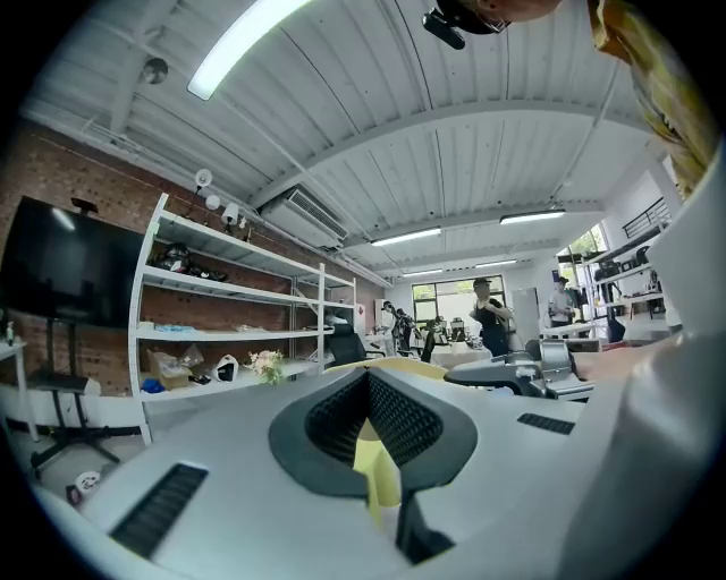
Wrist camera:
the point at x=311, y=306 depth estimate:
258cm
the point at x=462, y=146 depth estimate:
155cm
the point at x=515, y=306 depth estimate:
534cm
the point at x=369, y=272 depth estimate:
521cm
the point at x=229, y=225 depth estimate:
145cm
the point at x=415, y=273 depth estimate:
605cm
